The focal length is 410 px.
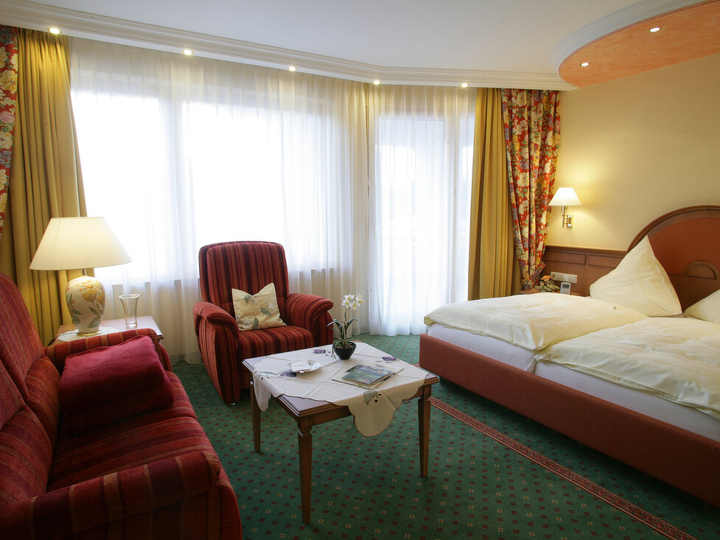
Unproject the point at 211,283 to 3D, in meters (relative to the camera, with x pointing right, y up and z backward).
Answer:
(-1.24, -0.11, -3.42)

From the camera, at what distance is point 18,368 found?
1597 mm

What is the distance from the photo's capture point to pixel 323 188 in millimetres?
4278

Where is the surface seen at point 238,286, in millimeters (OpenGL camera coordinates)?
(-1041, -145, -3521)

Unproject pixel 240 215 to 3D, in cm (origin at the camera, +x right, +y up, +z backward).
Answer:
(-114, 52, -393)

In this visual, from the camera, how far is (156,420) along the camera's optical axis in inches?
70.3

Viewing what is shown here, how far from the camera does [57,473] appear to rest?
4.78 ft

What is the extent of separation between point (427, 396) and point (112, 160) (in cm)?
308

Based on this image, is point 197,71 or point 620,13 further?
point 197,71

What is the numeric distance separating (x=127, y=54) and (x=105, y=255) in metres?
1.87

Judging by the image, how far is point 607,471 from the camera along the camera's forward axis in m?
2.26

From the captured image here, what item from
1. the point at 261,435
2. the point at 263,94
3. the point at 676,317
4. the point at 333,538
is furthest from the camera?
the point at 263,94

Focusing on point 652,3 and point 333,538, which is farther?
point 652,3

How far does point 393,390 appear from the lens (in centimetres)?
202

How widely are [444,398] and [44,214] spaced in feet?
10.8

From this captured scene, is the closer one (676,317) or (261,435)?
(261,435)

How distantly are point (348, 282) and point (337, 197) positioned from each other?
929mm

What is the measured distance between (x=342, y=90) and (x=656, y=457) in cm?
394

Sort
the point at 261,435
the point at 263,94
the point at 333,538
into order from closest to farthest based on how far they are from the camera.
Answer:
the point at 333,538
the point at 261,435
the point at 263,94

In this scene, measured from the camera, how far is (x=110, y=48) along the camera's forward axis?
10.8ft

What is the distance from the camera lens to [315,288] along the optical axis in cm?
438

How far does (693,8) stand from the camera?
2.60 meters

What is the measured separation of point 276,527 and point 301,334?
152 cm
